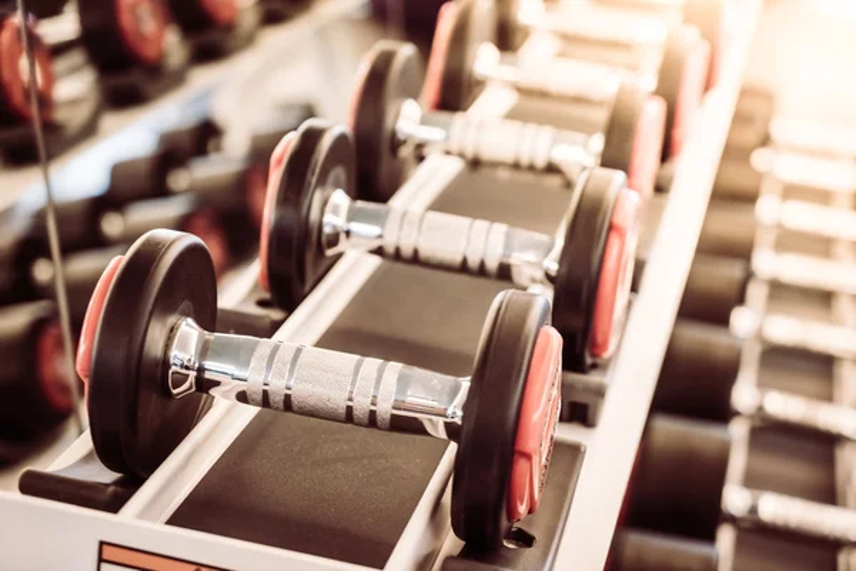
longer object the red rubber end cap at (537, 426) vs the dumbbell at (197, 363) - the dumbbell
the knurled grip at (321, 383) longest dimension - 67 millimeters
the round weight disc at (494, 418) long side - 107 millimeters
length of the silver metal shaft at (314, 381) - 136 millimeters
